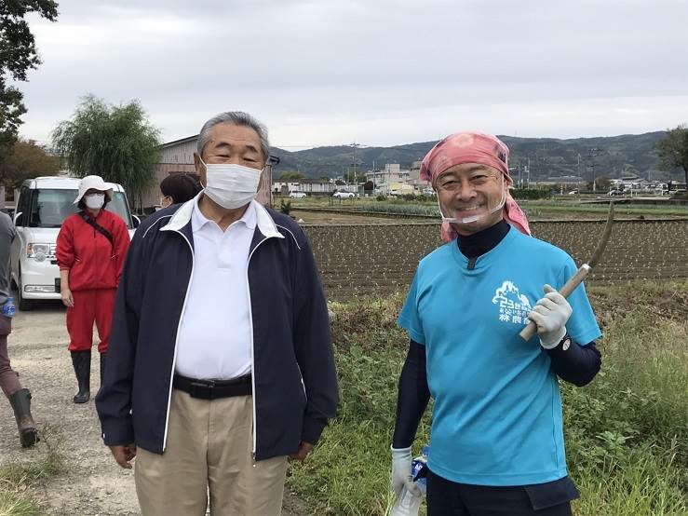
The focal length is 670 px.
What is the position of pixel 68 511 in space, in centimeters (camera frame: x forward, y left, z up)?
(365, 149, -137)

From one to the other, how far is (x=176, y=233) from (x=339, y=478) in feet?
6.96

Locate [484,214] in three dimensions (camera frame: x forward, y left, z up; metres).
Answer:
(2.08, -0.43, 0.13)

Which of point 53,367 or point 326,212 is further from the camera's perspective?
point 326,212

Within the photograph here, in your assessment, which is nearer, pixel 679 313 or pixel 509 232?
pixel 509 232

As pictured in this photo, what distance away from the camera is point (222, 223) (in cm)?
242

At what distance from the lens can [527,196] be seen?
244 ft

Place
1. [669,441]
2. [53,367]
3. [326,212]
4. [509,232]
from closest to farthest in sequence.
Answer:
[509,232] → [669,441] → [53,367] → [326,212]

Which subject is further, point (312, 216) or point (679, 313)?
point (312, 216)

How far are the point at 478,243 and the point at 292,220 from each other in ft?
2.45

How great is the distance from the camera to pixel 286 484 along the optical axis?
4105 millimetres

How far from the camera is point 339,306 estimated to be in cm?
838

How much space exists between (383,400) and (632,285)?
8.13 m

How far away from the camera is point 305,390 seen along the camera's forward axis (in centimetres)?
246

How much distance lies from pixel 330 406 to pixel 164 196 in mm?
3166

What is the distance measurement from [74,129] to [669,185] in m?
65.8

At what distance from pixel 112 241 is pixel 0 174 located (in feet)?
157

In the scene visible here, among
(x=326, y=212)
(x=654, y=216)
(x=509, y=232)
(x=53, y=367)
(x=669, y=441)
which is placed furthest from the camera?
(x=326, y=212)

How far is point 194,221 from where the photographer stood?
2.35 m

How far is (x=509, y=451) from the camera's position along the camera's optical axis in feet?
6.40

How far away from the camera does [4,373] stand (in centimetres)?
451

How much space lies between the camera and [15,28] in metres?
30.0

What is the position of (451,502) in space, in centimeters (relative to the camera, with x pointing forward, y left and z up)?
(210, -33, -76)
